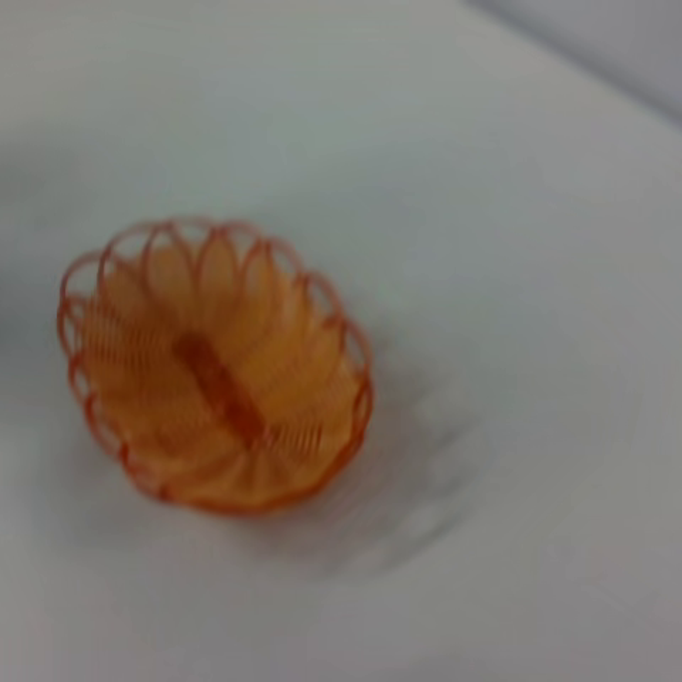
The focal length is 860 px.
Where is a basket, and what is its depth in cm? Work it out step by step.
Pixel: (220, 384)
Endpoints: (91, 427), (339, 303)
Apparent size = √((339 - 91)² + (427 - 303)²) = 277 px
Physical size ≈ 13.8 cm
Depth = focal length × physical size / apparent size = 860 × 13.8 / 277 = 42.8 cm
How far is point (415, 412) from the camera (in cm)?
39.0
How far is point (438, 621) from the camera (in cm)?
33.3
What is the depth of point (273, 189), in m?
0.495
